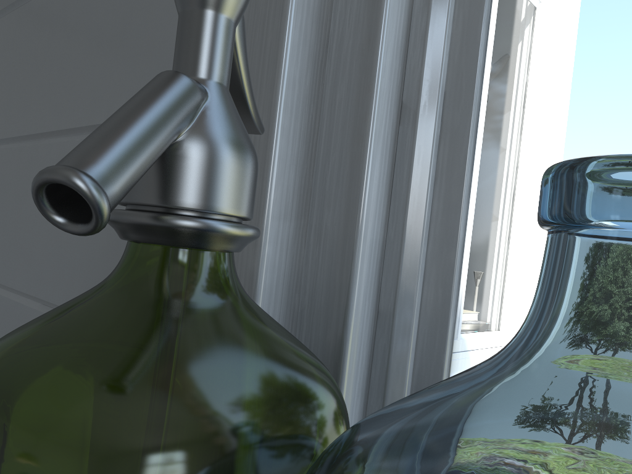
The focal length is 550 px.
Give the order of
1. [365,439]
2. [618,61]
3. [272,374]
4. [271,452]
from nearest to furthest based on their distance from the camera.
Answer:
1. [618,61]
2. [272,374]
3. [271,452]
4. [365,439]

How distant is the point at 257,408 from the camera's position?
12.3 feet

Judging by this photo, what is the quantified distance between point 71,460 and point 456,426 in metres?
4.31

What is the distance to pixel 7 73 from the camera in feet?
1.91

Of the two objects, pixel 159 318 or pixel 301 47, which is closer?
pixel 301 47

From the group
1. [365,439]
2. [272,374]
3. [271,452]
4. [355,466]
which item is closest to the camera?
[272,374]

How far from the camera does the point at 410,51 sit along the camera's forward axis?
0.94ft

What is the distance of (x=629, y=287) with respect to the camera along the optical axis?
23.7 feet

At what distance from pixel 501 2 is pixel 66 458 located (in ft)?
12.5

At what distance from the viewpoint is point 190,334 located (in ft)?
11.4

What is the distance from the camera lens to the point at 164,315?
353 centimetres

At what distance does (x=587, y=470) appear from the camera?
6583mm

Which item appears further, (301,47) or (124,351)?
(124,351)

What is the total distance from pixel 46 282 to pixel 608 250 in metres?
7.93

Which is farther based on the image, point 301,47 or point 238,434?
point 238,434

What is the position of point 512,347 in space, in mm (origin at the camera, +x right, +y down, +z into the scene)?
(763, 389, 2123)

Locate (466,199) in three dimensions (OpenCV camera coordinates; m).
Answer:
(0.08, -0.02, 0.28)

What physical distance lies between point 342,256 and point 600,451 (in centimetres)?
751

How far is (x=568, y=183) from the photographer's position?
169cm

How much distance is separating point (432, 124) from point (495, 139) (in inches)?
1.3

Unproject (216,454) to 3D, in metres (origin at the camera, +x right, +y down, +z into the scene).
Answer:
(-0.70, 1.47, 3.86)

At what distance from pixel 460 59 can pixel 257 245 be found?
5.6 inches

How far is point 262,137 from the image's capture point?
28cm
